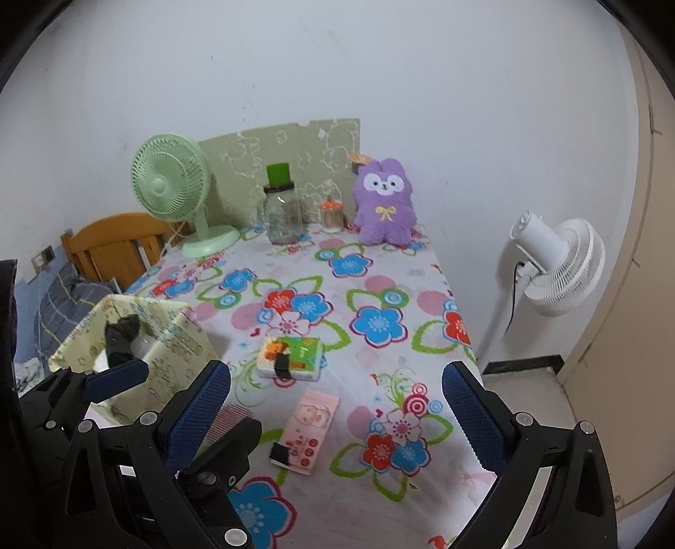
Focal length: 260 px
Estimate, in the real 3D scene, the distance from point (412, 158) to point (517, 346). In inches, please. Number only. 35.8
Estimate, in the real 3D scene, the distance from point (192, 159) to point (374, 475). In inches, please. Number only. 23.7
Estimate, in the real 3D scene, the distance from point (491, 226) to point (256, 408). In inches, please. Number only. 29.2
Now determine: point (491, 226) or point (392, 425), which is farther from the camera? point (491, 226)
